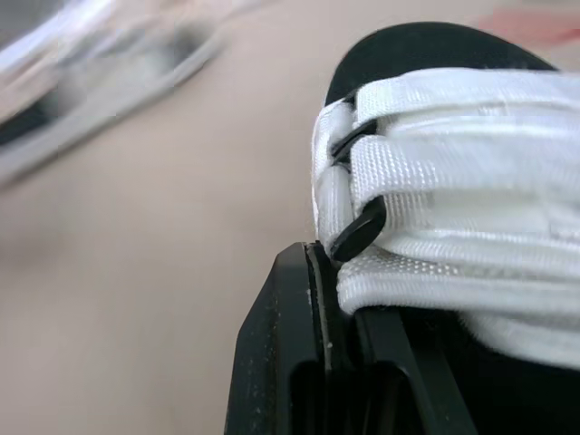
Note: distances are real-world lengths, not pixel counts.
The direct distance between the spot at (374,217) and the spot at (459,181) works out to 16 mm.
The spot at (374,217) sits 61 mm from the camera.
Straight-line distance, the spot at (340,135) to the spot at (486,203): 32 mm.
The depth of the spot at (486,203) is 61 mm.
